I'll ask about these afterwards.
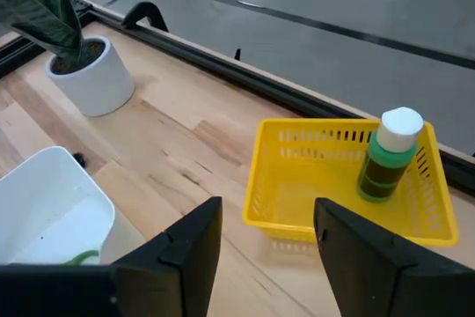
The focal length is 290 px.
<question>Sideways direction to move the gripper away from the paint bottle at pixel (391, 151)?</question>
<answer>Left</answer>
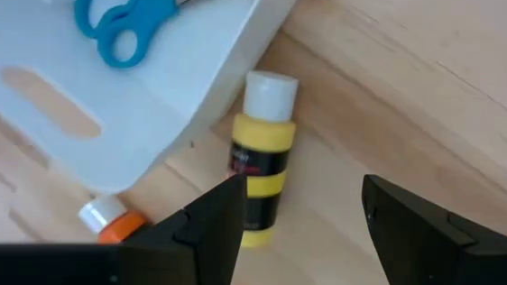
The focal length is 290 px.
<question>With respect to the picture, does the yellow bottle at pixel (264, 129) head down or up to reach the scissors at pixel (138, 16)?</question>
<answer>Up</answer>
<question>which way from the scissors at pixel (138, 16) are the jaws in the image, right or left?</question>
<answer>Right</answer>
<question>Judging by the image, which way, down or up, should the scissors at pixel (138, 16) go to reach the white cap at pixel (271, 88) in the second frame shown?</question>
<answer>Down</answer>
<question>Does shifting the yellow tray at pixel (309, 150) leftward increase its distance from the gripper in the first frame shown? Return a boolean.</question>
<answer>False</answer>
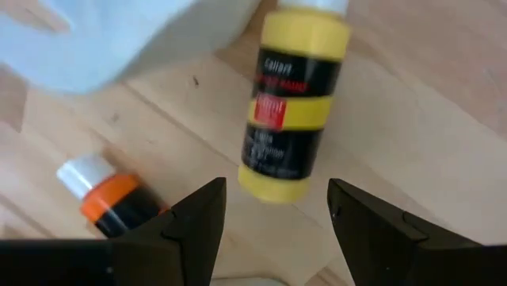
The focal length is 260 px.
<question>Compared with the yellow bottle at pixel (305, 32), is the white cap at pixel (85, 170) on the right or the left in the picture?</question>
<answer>Left</answer>
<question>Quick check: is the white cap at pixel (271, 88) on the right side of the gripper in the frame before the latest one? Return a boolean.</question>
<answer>False</answer>
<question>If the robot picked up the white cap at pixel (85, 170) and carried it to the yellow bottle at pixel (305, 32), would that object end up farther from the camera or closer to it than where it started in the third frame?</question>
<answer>Closer</answer>
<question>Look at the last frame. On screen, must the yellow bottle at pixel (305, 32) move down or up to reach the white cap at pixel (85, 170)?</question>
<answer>Down</answer>
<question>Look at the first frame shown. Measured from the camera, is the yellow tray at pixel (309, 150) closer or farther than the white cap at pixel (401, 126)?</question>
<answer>Farther</answer>
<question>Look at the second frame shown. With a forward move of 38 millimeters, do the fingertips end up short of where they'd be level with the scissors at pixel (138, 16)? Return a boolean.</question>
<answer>True</answer>
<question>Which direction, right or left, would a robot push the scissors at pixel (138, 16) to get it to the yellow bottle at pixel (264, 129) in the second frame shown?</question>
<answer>Right</answer>
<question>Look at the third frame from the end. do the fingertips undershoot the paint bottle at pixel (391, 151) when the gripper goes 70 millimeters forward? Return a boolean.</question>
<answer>True</answer>
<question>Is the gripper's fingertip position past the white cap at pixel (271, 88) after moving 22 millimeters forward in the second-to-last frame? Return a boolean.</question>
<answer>False</answer>
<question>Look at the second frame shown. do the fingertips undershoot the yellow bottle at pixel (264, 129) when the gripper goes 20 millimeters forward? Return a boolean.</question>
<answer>True</answer>
